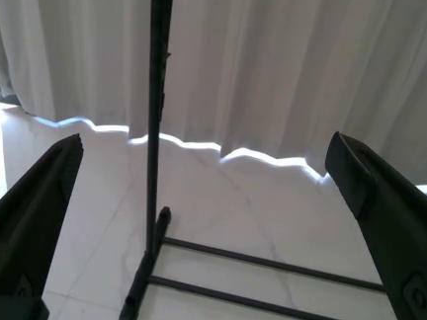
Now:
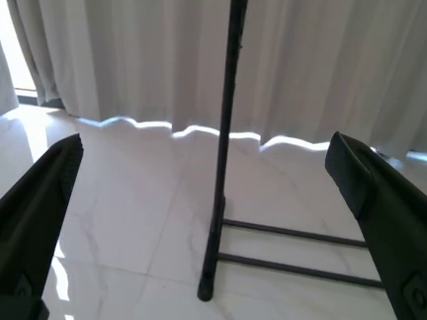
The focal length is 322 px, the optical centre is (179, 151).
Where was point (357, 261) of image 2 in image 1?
[300, 291]
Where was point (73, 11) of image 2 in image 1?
[26, 3]
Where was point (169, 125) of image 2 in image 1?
[127, 131]
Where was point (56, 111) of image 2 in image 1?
[13, 107]
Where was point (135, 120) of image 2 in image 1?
[94, 123]
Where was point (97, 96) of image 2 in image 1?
[52, 95]
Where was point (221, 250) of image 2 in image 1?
[155, 272]
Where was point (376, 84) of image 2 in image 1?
[340, 100]
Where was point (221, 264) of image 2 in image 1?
[152, 288]
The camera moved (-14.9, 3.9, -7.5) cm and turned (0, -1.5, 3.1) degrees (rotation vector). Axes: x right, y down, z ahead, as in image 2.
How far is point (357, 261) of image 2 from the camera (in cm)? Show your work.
Same point in image 1: (300, 291)
Lens distortion: small
Corrected for the turn = (300, 291) rotated by (0, 1.5, -3.1) degrees = (317, 285)
Parallax in x = 317 - 357 = -40 px
Pixels from centre = 317 - 179 = 138 px
Depth = (focal length · move right - pixels from centre · move ahead) / parallax = (322 · (-14.9) - 138 · (-7.5)) / (-40) = (-4797.8 - (-1035)) / (-40) = -3762.8 / (-40) = 94.1 cm
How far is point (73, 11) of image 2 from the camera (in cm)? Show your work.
Same point in image 1: (26, 3)
Lens distortion: small
Corrected for the turn = (26, 3) rotated by (0, 1.5, -3.1) degrees = (29, 13)
Parallax in x = 29 - 73 = -44 px
Pixels from centre = 29 - 179 = -150 px
Depth = (focal length · move right - pixels from centre · move ahead) / parallax = (322 · (-14.9) - (-150) · (-7.5)) / (-44) = (-4797.8 - 1125) / (-44) = -5922.8 / (-44) = 134.6 cm
